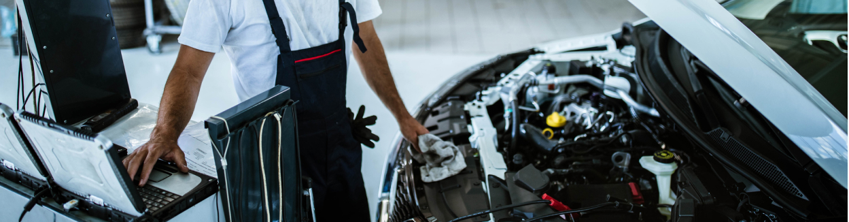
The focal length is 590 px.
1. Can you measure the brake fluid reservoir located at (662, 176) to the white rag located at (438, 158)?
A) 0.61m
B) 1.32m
A
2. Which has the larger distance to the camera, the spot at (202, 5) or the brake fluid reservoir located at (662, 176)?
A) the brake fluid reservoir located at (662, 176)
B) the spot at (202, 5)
A
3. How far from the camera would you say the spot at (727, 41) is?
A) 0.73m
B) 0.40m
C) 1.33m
C
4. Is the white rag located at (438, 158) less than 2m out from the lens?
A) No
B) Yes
B
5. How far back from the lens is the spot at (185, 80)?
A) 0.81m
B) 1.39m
B
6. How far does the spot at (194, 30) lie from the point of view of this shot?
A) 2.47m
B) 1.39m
B
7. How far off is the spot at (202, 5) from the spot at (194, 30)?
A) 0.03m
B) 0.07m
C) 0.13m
B
